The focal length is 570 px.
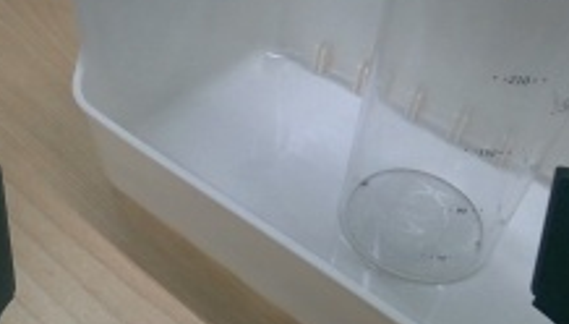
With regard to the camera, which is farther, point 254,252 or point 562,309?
point 254,252

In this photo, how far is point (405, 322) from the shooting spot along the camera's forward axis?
144 mm

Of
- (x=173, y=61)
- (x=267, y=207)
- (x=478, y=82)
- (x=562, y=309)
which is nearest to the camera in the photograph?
(x=562, y=309)

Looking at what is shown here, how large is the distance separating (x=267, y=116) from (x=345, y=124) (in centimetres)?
3.7

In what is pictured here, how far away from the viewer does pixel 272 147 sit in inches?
10.10

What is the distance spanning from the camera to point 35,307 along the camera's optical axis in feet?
0.628

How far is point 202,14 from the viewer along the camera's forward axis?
0.253 meters

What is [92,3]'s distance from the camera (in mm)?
197

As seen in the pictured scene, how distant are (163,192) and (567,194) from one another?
0.131 m

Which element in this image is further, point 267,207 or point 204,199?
point 267,207

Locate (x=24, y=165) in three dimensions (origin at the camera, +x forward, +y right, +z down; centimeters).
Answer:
(23.7, -11.4, 0.2)

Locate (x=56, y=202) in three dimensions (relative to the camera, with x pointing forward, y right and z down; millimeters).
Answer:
(224, -94, 17)

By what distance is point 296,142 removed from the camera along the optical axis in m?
0.260

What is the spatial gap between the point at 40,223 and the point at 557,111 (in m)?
0.183

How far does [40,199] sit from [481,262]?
17.2cm

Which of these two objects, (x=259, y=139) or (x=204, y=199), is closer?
(x=204, y=199)

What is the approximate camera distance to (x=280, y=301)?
18.8 centimetres

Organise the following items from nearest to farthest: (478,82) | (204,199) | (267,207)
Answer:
1. (478,82)
2. (204,199)
3. (267,207)

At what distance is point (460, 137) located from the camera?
163 millimetres

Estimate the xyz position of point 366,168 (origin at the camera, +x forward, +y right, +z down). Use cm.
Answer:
(19.4, 2.7, 0.2)

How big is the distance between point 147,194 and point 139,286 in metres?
0.033

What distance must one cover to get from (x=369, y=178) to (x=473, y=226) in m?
0.035

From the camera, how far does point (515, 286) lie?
0.216m
